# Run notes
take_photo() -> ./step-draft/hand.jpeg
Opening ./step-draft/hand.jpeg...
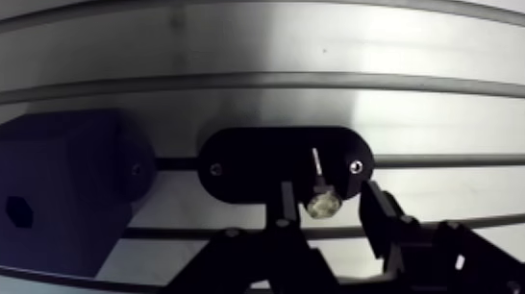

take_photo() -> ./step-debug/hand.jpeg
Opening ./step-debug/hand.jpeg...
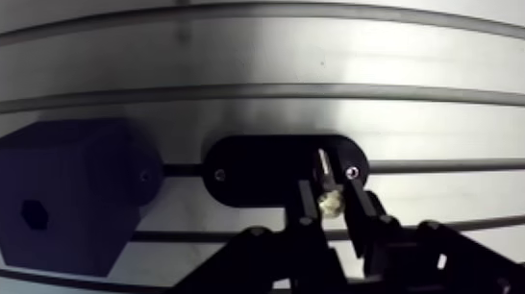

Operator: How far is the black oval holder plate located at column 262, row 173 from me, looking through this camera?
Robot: about 22.3 centimetres
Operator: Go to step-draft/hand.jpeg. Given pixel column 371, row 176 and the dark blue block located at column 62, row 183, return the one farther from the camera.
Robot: pixel column 371, row 176
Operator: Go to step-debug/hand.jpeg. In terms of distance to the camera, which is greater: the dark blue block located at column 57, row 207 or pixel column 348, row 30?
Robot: pixel column 348, row 30
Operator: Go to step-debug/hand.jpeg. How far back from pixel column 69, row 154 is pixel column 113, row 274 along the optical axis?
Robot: about 10.0 centimetres
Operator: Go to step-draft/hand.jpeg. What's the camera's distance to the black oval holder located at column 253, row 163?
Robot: about 21.3 centimetres
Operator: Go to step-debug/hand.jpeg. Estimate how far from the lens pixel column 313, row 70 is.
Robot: about 21.8 centimetres
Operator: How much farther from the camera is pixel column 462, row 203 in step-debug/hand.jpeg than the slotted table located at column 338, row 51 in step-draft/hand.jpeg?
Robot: 4.1 centimetres
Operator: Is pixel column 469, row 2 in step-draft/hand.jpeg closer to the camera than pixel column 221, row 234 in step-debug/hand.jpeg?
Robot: yes
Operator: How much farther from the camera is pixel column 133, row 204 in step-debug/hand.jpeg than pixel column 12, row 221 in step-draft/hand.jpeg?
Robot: 6.8 centimetres
